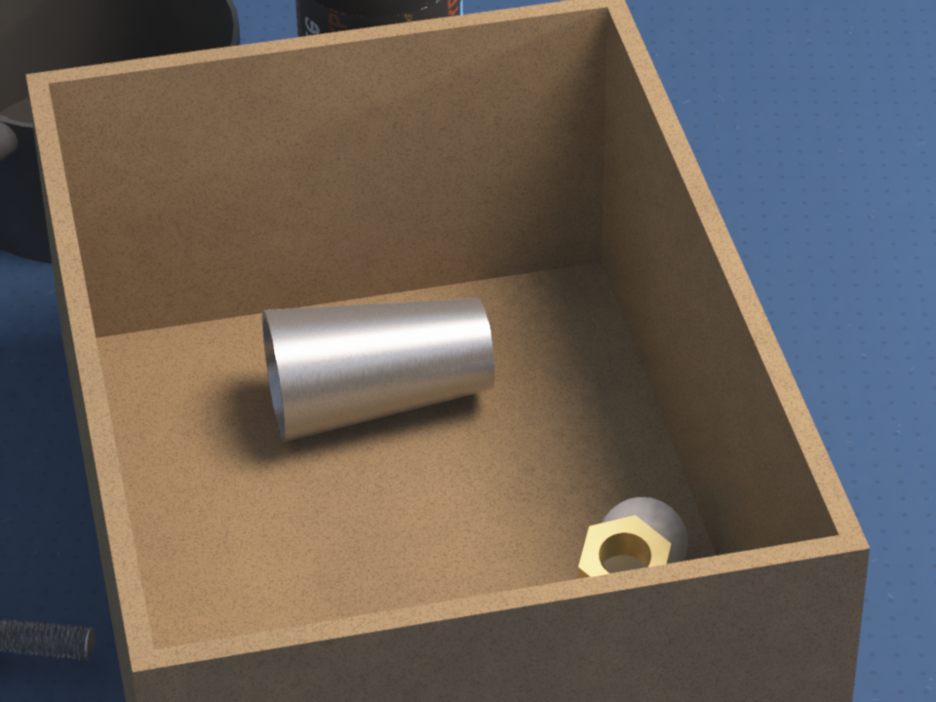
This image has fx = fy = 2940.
- straight-line distance point <697, 504> to the cup near <372, 361> (centimeters): 17
- camera range to point <172, 127> (centimeters): 147
- deeper object, point <565, 681> vs the cup near <372, 361>: cup near <372, 361>
- depth gap point <574, 366> vs point <848, 554> (centimeters): 33
- point <186, 135> range from camera (centimeters): 147
